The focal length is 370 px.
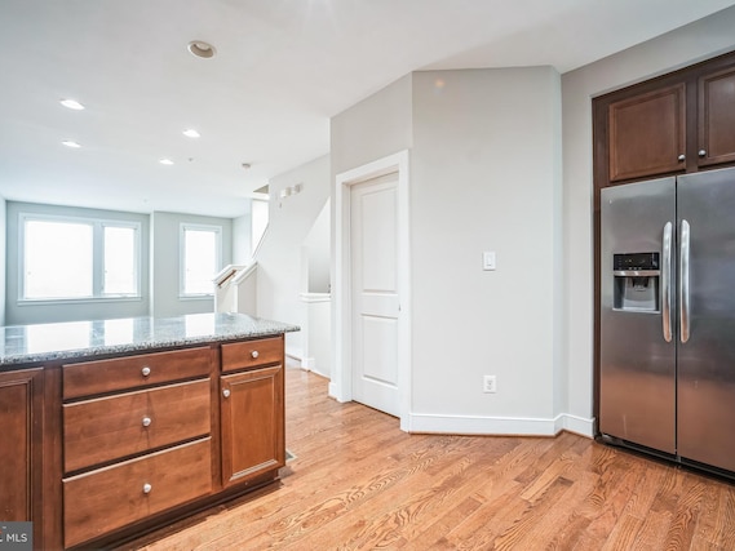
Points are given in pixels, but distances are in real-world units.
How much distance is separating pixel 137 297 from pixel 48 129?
5682 mm

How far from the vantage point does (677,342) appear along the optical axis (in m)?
2.19

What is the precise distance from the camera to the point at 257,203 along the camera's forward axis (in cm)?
735

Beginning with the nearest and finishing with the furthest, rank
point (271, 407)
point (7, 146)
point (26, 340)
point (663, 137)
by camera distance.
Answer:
point (26, 340)
point (271, 407)
point (663, 137)
point (7, 146)

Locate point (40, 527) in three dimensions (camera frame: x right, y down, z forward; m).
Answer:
(-1.20, 0.93, 1.31)

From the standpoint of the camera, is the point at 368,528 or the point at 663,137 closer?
the point at 368,528

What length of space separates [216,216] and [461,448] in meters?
8.31

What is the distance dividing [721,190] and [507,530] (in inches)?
82.2

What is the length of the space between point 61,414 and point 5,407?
0.54 feet

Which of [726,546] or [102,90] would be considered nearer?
[726,546]

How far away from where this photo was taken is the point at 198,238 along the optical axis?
8.81 meters

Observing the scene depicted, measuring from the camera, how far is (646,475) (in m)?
2.12

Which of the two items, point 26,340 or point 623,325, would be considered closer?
point 26,340

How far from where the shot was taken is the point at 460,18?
211 cm

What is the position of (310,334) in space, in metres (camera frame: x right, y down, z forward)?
(-0.67, 0.70, 4.29)

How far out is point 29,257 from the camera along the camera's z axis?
7179 mm

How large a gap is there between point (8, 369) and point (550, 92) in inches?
130

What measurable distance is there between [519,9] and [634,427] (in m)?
2.59

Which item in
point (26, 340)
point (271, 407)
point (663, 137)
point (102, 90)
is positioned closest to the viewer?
point (26, 340)

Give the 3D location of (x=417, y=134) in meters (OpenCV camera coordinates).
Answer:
(0.36, -1.03, 2.70)

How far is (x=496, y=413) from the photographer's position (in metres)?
2.64

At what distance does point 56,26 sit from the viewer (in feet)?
6.72

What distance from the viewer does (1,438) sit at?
124 cm
